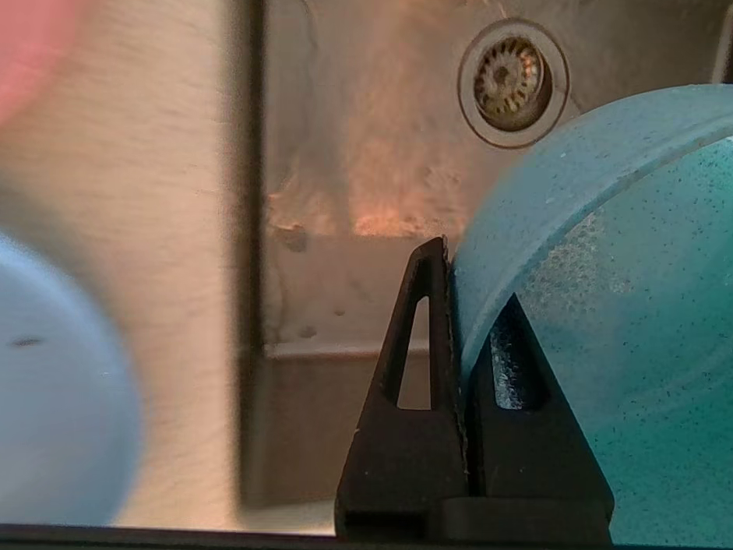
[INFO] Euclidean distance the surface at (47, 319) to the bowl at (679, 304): 23.9 cm.
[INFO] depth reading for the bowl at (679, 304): 14.9 cm.
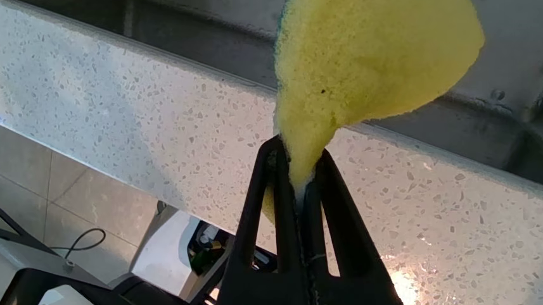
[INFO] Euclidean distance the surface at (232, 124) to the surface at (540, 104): 31.0 cm.
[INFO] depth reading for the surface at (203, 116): 26.9 cm.
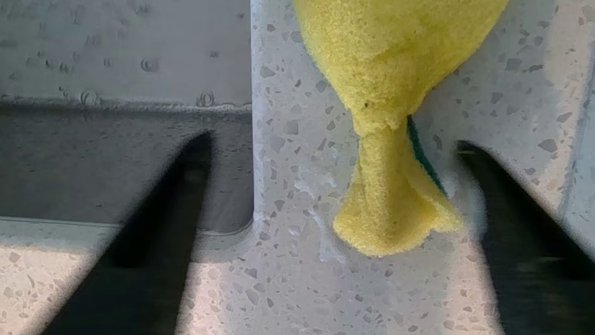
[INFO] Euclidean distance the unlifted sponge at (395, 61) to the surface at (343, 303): 8.9 cm.
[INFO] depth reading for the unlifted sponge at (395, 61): 10.9 cm.
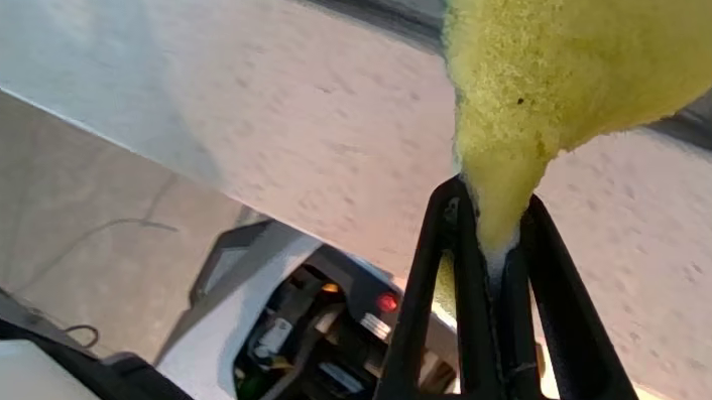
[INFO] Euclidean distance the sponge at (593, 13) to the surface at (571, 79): 1.1 cm.
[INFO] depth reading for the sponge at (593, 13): 10.2 cm.
